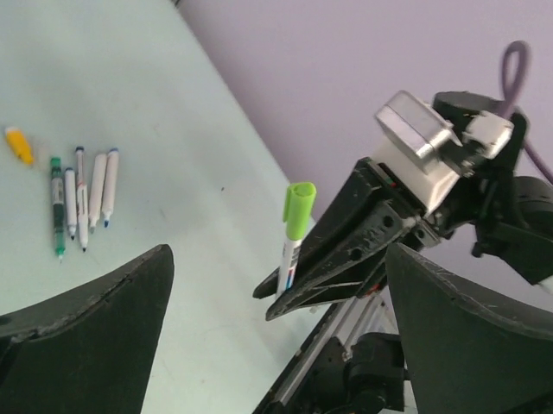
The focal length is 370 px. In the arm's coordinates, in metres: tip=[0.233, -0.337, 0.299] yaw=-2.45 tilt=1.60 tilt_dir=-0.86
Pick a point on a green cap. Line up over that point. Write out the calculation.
Green cap: pixel (302, 190)
Where the gripper would land: (37, 397)
Error right in the picture ~ 0.016 m
Error up in the picture ~ 0.046 m
Picture right, in the arm's axes = (cos(yaw), sin(yaw)) = (cos(-2.45), sin(-2.45)) = (-0.770, -0.638)
Picture up, in the arm's axes = (-sin(yaw), cos(yaw)) = (0.638, -0.770)
Move = error right * picture right + error up * picture up = 0.016 * (-0.770, -0.638) + 0.046 * (0.638, -0.770) = (0.017, -0.046) m
New position = tip + move = (0.233, -0.337) + (0.017, -0.046) = (0.250, -0.383) m
Distance to move = sqrt(0.017**2 + (-0.046)**2) = 0.049 m
Lined up already (within 0.02 m)? 0.049 >= 0.02, so no
